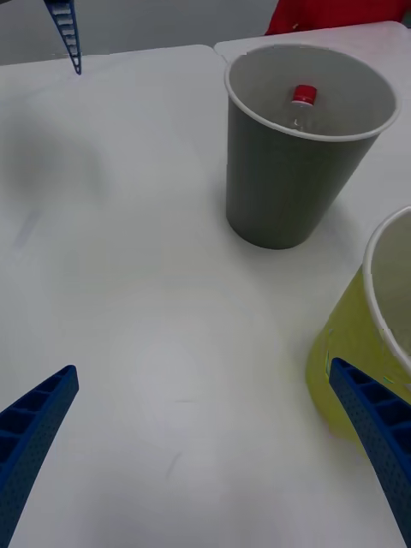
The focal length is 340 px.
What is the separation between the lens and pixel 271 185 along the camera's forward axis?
423 millimetres

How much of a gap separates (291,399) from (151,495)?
0.197 metres

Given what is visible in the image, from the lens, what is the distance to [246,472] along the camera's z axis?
378 millimetres

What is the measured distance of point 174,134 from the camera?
0.686 m

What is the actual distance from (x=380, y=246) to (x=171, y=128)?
531mm

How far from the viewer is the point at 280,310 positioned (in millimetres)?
490

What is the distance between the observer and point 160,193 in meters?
0.595

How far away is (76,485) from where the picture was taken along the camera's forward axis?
13.98 inches

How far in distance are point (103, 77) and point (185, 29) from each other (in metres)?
0.752

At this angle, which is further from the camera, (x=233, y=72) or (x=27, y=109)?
(x=27, y=109)

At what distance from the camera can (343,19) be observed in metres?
0.962

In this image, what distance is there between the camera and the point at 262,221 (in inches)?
19.28

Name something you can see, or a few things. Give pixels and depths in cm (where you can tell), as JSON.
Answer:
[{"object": "green bin", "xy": [363, 368]}, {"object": "gray bin", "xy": [291, 187], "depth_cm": 41.4}]

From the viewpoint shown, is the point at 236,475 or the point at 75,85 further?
the point at 75,85

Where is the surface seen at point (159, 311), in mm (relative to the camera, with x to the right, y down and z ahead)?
(-59, 49, 474)

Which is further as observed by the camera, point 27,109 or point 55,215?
point 27,109

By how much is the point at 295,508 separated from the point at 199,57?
0.954 m

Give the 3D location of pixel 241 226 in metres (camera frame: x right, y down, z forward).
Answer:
(0.062, -0.080, 0.536)
